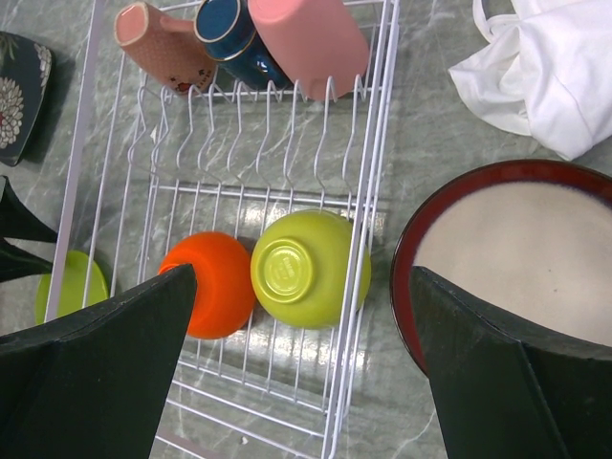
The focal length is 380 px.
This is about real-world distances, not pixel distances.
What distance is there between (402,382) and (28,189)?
2.063ft

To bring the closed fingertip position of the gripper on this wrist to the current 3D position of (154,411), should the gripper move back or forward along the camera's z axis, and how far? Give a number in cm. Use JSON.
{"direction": "back", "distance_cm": 3.6}

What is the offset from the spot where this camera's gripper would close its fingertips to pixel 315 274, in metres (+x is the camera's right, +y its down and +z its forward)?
(0.007, 0.018, 0.142)

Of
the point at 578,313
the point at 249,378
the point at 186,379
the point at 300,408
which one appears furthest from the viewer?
the point at 186,379

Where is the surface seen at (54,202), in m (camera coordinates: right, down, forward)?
(-0.392, -0.038, 0.565)

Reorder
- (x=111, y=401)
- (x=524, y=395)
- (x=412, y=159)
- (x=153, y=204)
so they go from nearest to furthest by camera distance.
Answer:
(x=524, y=395) < (x=111, y=401) < (x=412, y=159) < (x=153, y=204)

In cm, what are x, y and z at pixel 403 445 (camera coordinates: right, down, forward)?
(8.0, 19.4, 33.2)

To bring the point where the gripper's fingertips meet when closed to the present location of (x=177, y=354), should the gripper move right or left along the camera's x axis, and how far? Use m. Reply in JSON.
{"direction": "left", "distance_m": 0.043}

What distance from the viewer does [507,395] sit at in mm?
73

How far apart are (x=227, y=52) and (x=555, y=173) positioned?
289mm

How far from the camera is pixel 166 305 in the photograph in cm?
12.2

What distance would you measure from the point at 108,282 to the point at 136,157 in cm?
17.2

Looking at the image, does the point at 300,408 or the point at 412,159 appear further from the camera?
the point at 300,408

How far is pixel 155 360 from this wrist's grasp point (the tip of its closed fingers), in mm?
60

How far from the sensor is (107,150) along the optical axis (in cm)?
47.7

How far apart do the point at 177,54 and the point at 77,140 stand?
13.4 centimetres

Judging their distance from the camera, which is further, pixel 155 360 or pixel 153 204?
pixel 153 204

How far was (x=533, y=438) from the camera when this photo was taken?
68mm

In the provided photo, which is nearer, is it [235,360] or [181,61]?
[181,61]

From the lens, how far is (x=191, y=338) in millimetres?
437

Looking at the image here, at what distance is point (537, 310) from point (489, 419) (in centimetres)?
25.0

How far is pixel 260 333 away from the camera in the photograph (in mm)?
401

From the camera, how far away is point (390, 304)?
0.347 meters

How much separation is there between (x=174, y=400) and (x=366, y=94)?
1.332 ft

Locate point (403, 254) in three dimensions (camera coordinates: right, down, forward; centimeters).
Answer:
(7.8, 2.4, 32.6)

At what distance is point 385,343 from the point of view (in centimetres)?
34.6

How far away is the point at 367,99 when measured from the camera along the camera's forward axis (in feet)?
1.224
